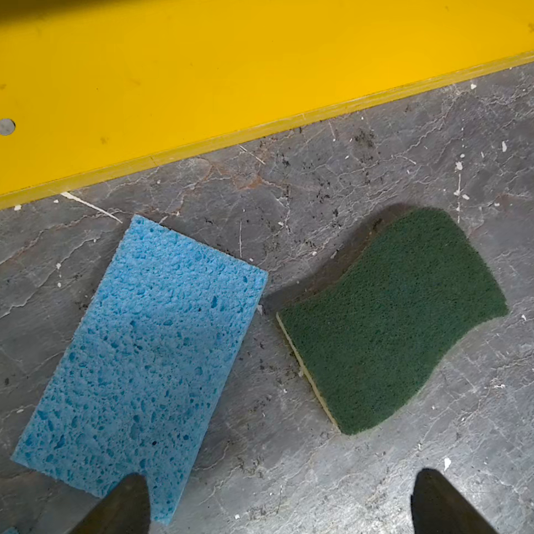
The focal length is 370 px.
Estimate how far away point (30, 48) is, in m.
0.210
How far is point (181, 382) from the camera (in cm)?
17.9
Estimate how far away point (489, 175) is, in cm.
24.1
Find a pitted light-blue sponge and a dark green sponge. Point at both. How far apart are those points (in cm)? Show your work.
Pitted light-blue sponge: pixel (134, 390), depth ≈ 17.6 cm
Dark green sponge: pixel (373, 332), depth ≈ 18.5 cm
Offset across the image ≈ 11.8 cm
Depth offset = 18.5 - 17.6 = 0.9 cm
Total distance = √(offset across the image² + depth offset²) = √(11.8² + 0.9²) = 11.8 cm
